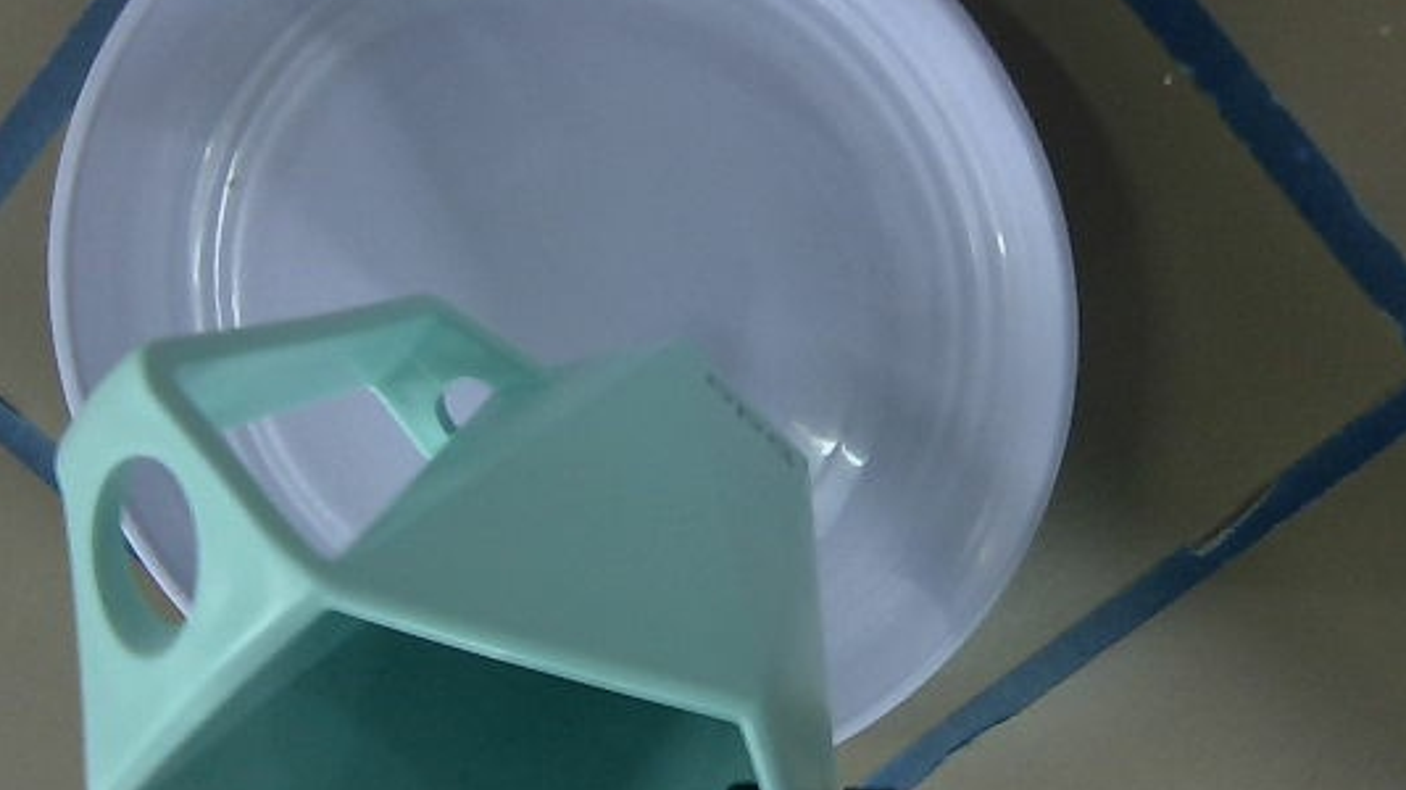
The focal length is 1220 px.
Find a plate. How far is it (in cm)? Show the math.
Location: (580, 72)
Edges: (129, 4), (1067, 409)
Size in pixels = sqrt((1067 - 129)^2 + (409 - 4)^2) = 1022 px
Physical size: about 18.8 cm
Distance from the camera = focal length * physical size / size in pixels = 1220 * 18.8 / 1022 = 22.4 cm
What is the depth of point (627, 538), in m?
0.152
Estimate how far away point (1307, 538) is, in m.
0.266
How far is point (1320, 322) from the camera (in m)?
0.249
